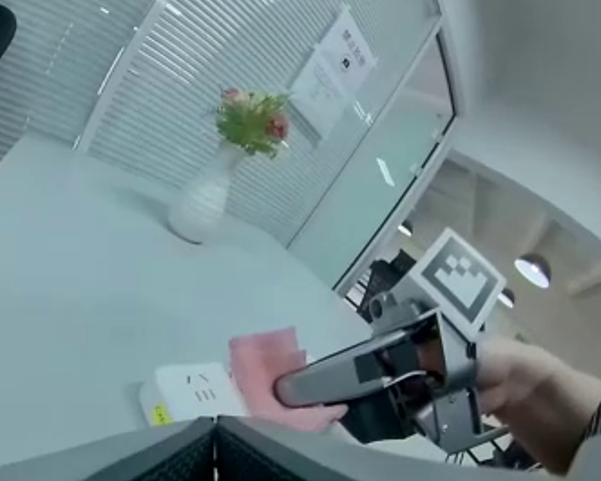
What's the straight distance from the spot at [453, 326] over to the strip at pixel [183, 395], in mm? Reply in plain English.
~189 mm
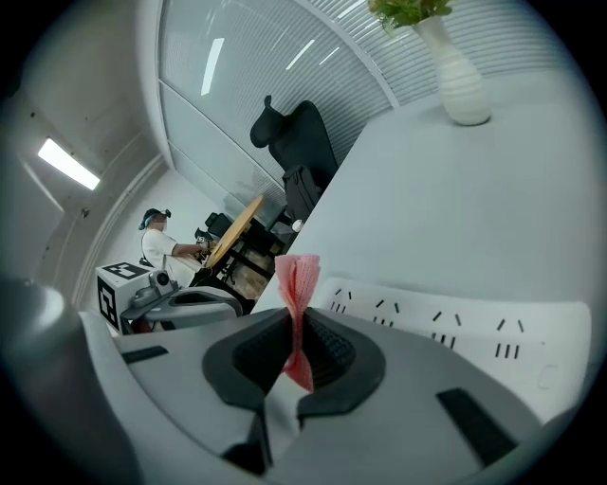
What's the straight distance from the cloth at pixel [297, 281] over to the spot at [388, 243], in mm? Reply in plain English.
~125 mm
